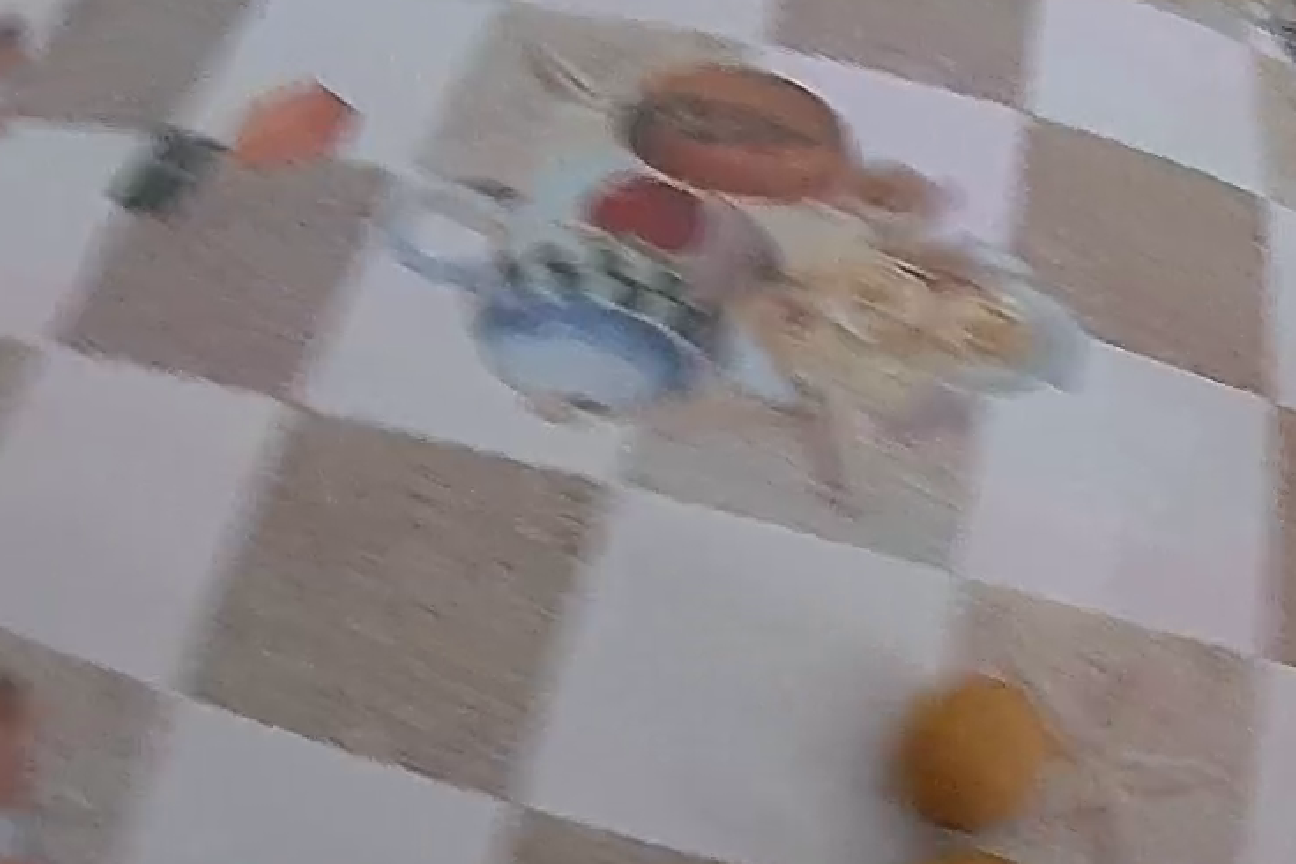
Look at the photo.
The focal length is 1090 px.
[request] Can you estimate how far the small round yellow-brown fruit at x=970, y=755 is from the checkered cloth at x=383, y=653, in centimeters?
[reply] around 10.1 centimeters
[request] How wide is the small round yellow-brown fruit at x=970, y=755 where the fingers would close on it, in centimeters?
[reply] around 2.5 centimeters
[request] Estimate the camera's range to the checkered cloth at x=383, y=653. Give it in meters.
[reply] around 0.185 meters
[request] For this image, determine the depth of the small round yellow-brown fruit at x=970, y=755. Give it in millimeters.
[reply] around 164 millimeters
